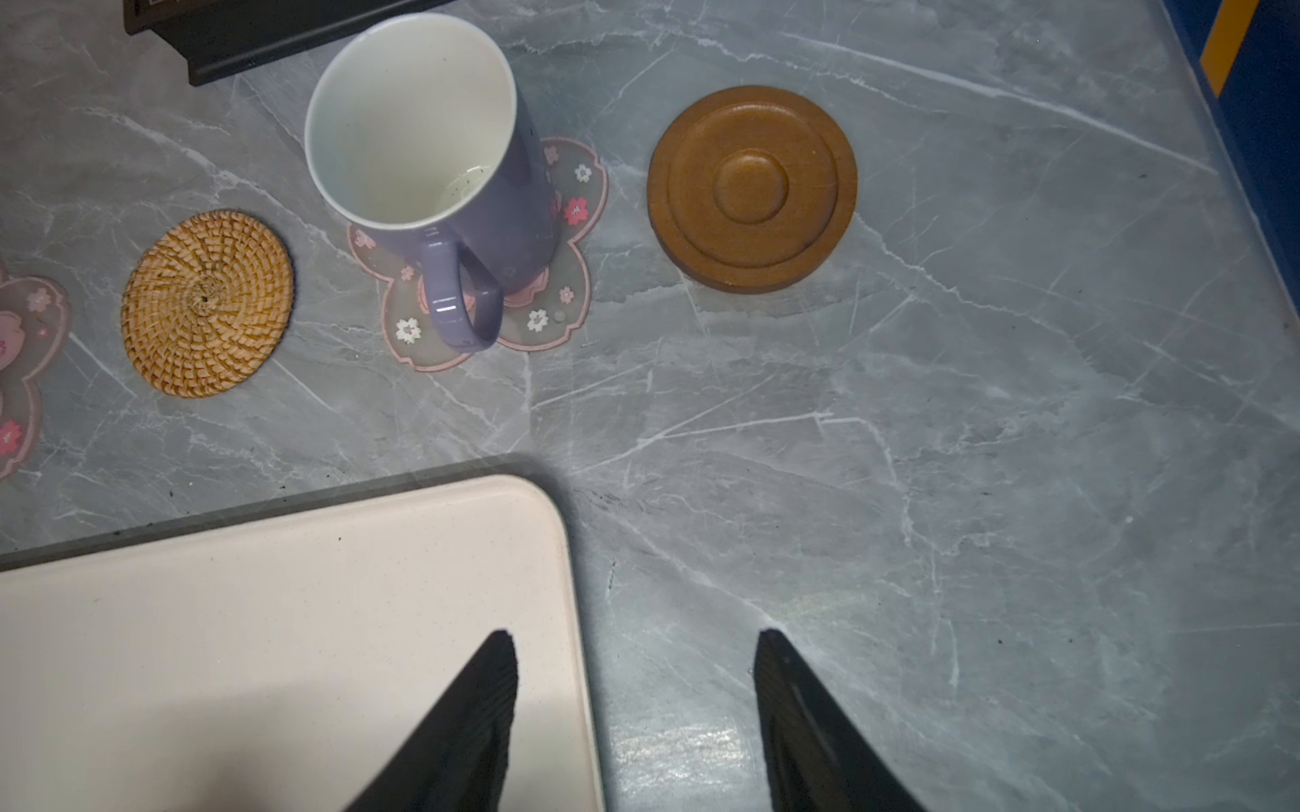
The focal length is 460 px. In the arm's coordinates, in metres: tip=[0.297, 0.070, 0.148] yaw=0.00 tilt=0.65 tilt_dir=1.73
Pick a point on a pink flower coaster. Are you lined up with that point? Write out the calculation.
Pink flower coaster: pixel (556, 310)
Where the gripper would land if lowered straight down: (662, 550)
Offset right in the picture ≈ -0.056 m
Offset up in the picture ≈ 0.119 m
Picture right, in the arm's axes = (cos(yaw), sin(yaw)) = (cos(0.00), sin(0.00)) = (1.000, 0.000)
Picture up, in the arm's axes = (-sin(yaw), cos(yaw)) = (0.000, 1.000)
Move = offset right × picture right + offset up × picture up = -0.056 × (1.000, 0.000) + 0.119 × (0.000, 1.000) = (-0.056, 0.119) m
New position = tip + move = (0.297, 0.070) + (-0.056, 0.119) = (0.241, 0.189) m
Length of the move = √((-0.056)² + 0.119²) = 0.132 m
Lined up (within 0.02 m)? 0.132 ≥ 0.02, so no
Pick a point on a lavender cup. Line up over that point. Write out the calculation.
Lavender cup: pixel (422, 141)
Where the gripper would land if lowered straight down: (662, 550)
Offset right in the picture ≈ -0.114 m
Offset up in the picture ≈ 0.187 m
Picture right, in the arm's axes = (cos(yaw), sin(yaw)) = (cos(0.00), sin(0.00)) = (1.000, 0.000)
Picture up, in the arm's axes = (-sin(yaw), cos(yaw)) = (0.000, 1.000)
Move = offset right × picture right + offset up × picture up = -0.114 × (1.000, 0.000) + 0.187 × (0.000, 1.000) = (-0.114, 0.187) m
New position = tip + move = (0.297, 0.070) + (-0.114, 0.187) = (0.183, 0.257) m
Length of the move = √((-0.114)² + 0.187²) = 0.219 m
Already lined up (within 0.02 m)? 0.219 ≥ 0.02, so no
